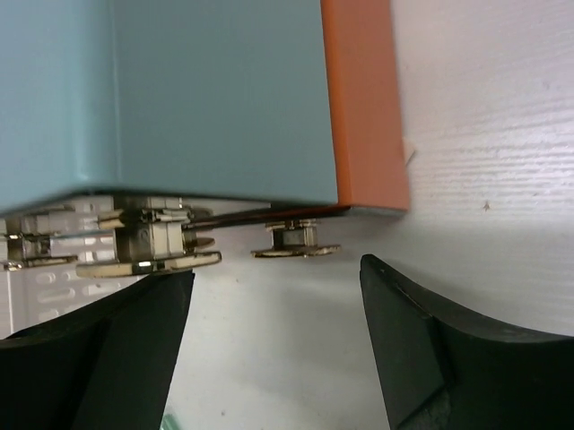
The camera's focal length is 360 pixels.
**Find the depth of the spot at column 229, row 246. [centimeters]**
Depth: 23.0 cm.

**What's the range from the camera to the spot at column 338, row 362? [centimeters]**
18.5 cm or so.

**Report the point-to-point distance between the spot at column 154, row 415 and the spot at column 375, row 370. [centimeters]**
10.8 cm

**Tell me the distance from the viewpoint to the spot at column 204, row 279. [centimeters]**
Maybe 24.3 cm.

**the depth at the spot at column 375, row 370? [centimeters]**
It's about 17.3 cm away.

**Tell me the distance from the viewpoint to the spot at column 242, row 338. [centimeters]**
The camera is 22.3 cm from the spot at column 242, row 338.

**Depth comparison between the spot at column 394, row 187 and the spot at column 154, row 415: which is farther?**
The more distant is the spot at column 394, row 187.

